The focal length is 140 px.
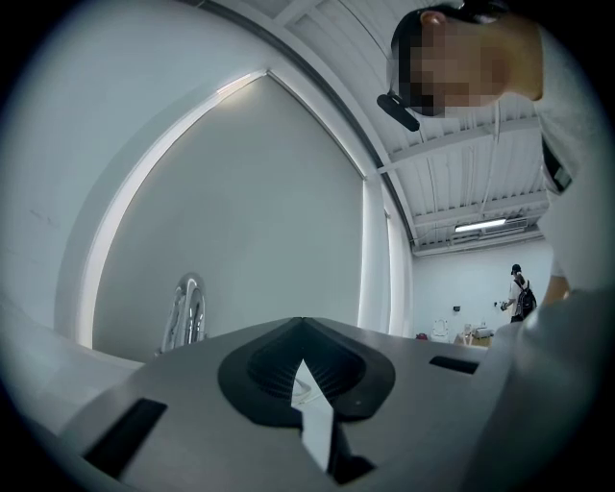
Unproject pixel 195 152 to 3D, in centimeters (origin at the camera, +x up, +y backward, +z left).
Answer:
(35.4, -40.6, 41.2)

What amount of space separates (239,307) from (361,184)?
179.9cm

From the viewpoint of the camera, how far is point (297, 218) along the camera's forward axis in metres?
0.751

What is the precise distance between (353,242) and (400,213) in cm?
196.0

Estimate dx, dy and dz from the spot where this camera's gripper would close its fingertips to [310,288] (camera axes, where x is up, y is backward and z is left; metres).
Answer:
(-0.172, -0.649, -0.018)

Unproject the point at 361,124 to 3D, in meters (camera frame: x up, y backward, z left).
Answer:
(1.242, -1.155, -0.564)

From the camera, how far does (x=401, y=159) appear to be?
4.758 ft

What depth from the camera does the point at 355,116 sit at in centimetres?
109.6

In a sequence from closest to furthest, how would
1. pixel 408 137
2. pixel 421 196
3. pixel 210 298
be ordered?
pixel 210 298
pixel 408 137
pixel 421 196

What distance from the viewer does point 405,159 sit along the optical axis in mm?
1417

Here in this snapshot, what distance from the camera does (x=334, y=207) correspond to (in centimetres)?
106.1

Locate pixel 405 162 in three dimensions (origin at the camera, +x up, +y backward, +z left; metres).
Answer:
(1.056, -1.456, -1.253)

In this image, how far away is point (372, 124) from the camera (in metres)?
1.268

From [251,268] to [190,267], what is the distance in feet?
0.702

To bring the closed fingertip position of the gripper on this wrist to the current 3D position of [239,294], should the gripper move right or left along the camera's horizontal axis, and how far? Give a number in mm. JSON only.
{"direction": "left", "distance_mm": 247}

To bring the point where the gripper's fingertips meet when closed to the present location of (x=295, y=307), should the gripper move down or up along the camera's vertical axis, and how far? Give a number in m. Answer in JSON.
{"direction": "down", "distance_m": 0.240}

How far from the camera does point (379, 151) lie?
1.400 meters

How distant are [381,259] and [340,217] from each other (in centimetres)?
58.4

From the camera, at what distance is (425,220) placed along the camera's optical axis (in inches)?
97.35

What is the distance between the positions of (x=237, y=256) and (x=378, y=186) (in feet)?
5.859

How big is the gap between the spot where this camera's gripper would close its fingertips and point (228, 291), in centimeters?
45.3

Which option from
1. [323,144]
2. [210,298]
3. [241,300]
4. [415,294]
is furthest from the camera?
[415,294]

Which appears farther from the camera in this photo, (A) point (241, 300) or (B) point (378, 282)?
(B) point (378, 282)

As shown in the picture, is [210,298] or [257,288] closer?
[210,298]

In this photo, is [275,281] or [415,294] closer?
[275,281]

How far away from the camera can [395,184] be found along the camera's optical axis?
5.874ft

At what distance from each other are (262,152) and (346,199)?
32.69 inches
